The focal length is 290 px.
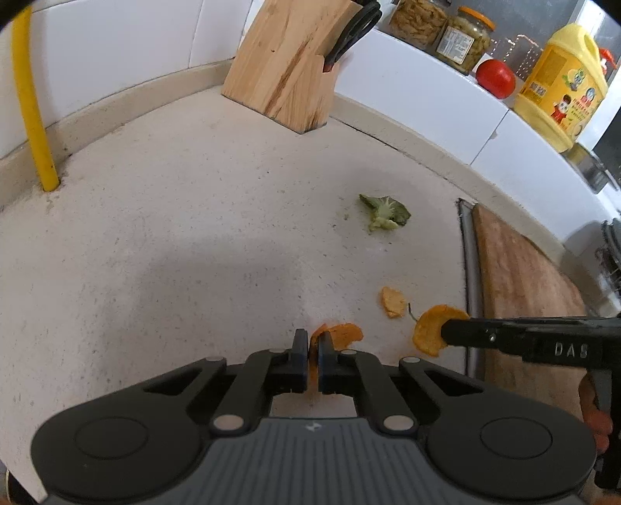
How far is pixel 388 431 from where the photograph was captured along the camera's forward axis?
57 mm

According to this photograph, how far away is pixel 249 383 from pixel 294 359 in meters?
0.026

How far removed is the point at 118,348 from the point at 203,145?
0.232m

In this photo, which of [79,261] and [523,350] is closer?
[523,350]

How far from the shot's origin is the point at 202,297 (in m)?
0.184

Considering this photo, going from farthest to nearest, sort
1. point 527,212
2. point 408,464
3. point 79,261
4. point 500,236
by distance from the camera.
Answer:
1. point 527,212
2. point 500,236
3. point 79,261
4. point 408,464

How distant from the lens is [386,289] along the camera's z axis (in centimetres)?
23.6

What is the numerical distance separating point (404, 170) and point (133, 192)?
0.354m

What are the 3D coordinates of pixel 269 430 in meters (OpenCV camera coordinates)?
(-0.010, 0.037, 0.058)

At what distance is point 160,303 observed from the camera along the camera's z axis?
0.171 meters

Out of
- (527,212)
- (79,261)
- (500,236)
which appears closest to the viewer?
(79,261)

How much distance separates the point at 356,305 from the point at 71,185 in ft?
0.930

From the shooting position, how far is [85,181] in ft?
0.664

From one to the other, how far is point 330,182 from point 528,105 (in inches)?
14.25

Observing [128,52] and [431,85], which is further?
[431,85]

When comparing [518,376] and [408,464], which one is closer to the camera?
[408,464]

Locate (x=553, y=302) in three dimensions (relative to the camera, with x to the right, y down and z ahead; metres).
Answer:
(0.342, 0.048, 0.303)

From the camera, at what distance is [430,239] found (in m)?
0.309

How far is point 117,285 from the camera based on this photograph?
165mm

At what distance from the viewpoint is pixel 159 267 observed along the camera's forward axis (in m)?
0.185

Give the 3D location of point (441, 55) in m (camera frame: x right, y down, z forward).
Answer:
(0.207, -0.341, 0.339)

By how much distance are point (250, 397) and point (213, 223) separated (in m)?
0.180

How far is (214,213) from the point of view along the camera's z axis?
0.756ft
